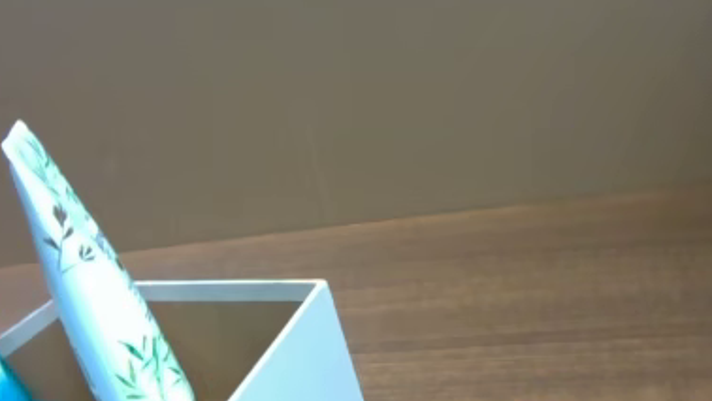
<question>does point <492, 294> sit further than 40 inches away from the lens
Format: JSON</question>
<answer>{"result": false}</answer>
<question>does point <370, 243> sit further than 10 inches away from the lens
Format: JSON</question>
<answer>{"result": true}</answer>
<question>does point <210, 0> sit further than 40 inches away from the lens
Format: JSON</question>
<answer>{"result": false}</answer>
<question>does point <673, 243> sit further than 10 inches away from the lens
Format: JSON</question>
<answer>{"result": true}</answer>
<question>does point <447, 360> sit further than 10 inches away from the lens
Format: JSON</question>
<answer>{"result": true}</answer>
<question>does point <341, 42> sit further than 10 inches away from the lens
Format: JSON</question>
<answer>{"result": true}</answer>
